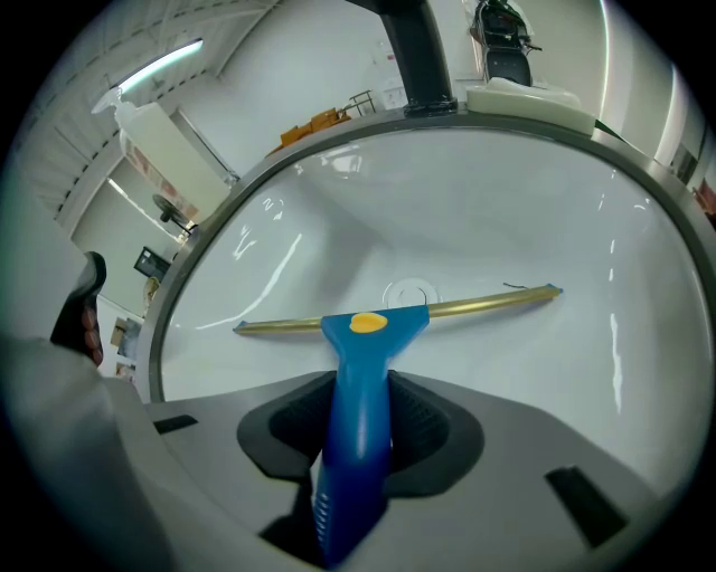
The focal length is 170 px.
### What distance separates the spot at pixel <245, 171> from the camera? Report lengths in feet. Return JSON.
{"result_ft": 10.1}

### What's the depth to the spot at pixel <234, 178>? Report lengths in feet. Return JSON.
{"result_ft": 9.4}

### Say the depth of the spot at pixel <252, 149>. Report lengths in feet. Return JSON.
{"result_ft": 9.5}

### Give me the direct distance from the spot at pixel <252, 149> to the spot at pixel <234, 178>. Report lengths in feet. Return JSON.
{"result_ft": 2.8}

